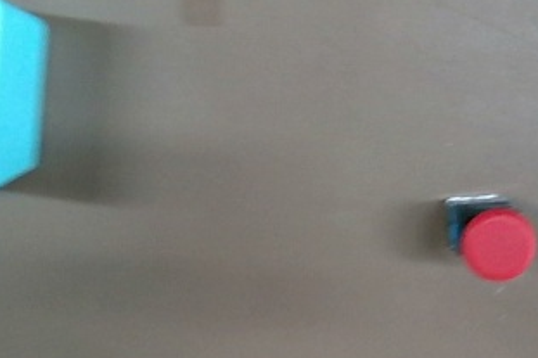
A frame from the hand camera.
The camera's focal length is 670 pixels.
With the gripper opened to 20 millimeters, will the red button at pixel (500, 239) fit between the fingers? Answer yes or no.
No

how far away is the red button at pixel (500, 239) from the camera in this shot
13.6 inches

